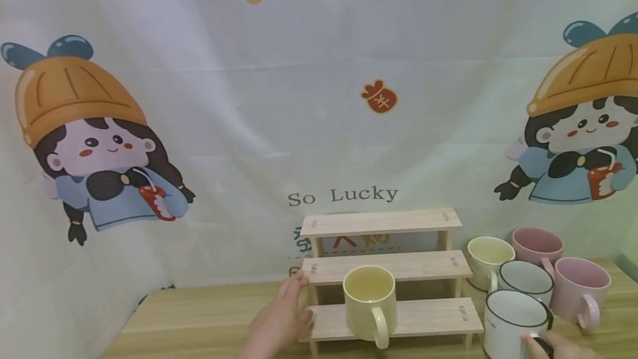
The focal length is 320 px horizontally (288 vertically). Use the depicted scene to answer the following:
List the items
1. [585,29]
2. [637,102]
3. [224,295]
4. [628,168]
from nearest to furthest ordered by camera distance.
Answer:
[585,29], [637,102], [628,168], [224,295]

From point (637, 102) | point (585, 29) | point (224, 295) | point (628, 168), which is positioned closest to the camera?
point (585, 29)

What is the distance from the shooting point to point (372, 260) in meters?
0.616

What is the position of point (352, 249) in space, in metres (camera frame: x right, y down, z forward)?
(0.072, 0.166, 0.698)

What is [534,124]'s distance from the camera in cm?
49.7

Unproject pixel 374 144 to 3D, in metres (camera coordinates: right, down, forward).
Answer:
(0.099, -0.070, 0.569)

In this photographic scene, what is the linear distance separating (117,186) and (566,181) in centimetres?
83.7

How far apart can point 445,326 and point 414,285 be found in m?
0.203

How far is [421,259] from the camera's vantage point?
0.587 m

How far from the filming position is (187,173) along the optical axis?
0.612m

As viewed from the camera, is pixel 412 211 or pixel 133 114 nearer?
pixel 133 114

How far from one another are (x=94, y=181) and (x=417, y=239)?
62.0 centimetres

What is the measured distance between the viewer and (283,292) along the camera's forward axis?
20.94 inches

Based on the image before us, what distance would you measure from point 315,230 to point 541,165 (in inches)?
17.10

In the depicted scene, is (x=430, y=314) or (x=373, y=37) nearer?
(x=373, y=37)

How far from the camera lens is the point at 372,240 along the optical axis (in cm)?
68.9

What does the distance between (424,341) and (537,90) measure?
1.625 ft

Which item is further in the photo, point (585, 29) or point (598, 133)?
point (598, 133)

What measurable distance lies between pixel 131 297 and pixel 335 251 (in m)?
0.421

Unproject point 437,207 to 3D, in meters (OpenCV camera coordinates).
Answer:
(0.234, 0.063, 0.622)

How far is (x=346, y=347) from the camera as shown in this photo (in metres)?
0.565

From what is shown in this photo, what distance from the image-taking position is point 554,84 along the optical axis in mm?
460

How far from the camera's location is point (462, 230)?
0.648 metres
